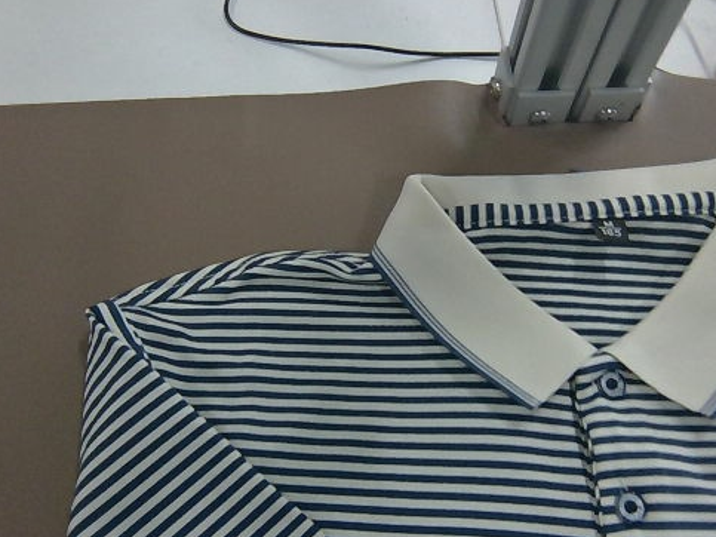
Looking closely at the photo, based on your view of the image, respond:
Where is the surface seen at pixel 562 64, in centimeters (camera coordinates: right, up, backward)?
(9.0, 9.0, -30.5)

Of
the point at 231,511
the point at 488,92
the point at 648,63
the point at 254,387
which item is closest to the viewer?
the point at 231,511

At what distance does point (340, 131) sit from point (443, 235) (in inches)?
3.42

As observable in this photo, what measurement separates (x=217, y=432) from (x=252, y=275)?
2.70 inches

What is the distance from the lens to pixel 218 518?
0.825ft

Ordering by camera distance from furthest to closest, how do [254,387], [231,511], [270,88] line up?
[270,88] → [254,387] → [231,511]

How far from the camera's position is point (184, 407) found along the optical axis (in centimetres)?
26.8

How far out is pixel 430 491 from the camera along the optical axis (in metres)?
0.260

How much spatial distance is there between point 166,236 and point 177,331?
0.051 meters

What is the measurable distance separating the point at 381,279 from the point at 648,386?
0.387 feet

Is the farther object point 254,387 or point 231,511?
point 254,387

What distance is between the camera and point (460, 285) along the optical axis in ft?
0.951

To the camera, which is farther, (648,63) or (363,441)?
(648,63)

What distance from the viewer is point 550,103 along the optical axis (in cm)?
32.4

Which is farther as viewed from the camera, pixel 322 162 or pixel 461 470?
pixel 322 162

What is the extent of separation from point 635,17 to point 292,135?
0.162 m

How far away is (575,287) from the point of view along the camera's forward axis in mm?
303

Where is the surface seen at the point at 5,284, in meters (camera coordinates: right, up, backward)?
(-0.154, -0.007, -0.305)

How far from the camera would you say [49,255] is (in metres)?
0.311

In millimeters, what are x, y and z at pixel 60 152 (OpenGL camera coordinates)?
(-144, 56, -338)

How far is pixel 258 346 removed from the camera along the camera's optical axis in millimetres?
287

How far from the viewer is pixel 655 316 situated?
0.953 ft

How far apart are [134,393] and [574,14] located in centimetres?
23.2
